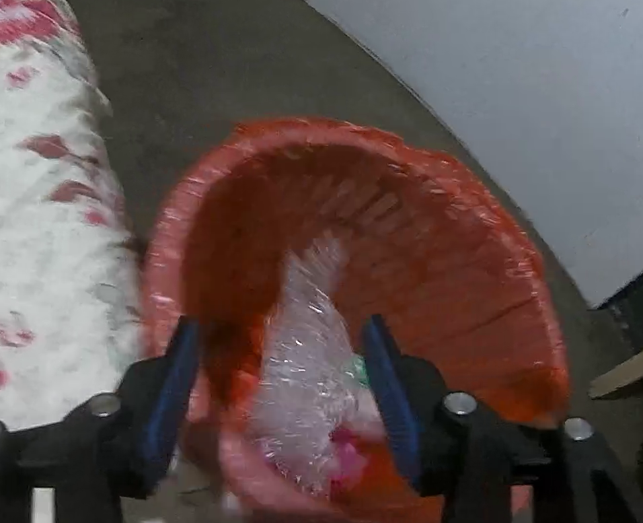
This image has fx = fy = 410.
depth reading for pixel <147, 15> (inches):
48
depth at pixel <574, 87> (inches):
41
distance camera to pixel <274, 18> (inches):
60
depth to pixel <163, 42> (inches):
45
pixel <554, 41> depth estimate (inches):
41
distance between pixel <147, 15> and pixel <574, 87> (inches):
59
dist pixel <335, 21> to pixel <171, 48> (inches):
35
